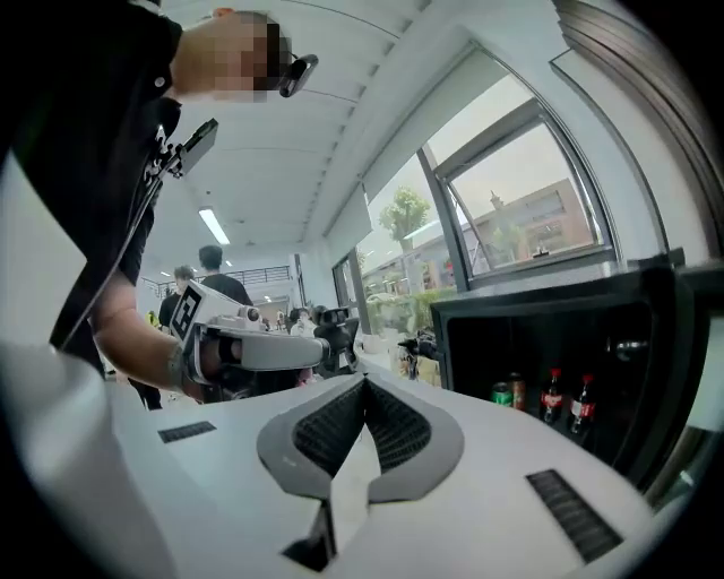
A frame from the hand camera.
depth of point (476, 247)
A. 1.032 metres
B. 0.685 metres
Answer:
A
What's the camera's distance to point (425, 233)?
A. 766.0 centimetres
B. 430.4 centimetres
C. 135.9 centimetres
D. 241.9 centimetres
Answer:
C
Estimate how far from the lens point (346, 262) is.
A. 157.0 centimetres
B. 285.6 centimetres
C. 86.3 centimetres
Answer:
B
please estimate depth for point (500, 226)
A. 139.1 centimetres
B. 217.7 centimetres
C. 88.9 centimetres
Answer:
C
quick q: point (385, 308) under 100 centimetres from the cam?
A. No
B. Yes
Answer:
A
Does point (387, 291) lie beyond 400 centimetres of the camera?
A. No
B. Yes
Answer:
A
